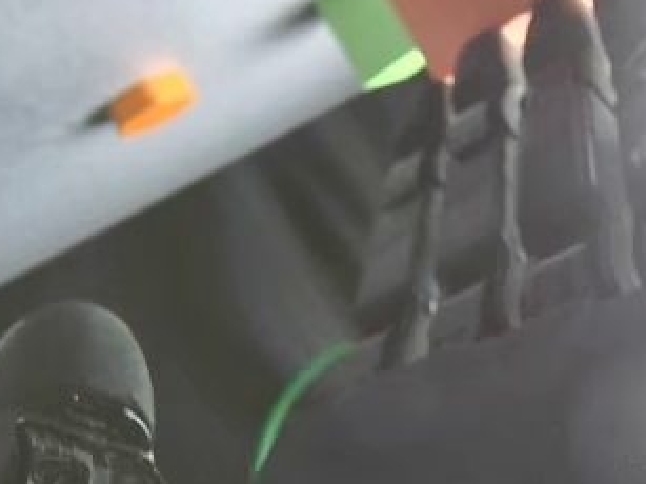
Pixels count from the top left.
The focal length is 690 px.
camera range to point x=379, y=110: 0.92 m.
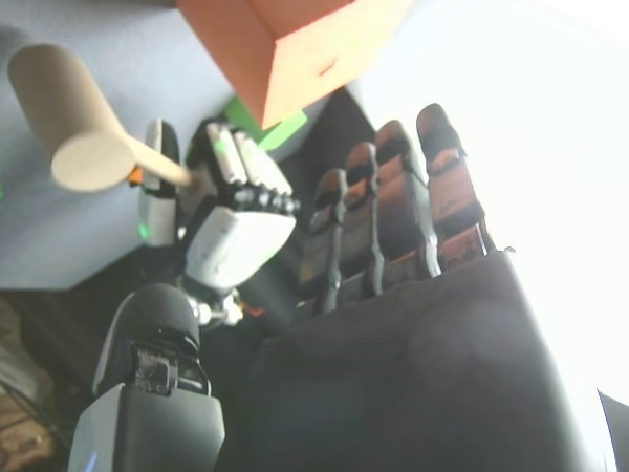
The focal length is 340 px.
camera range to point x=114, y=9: 0.22 m.
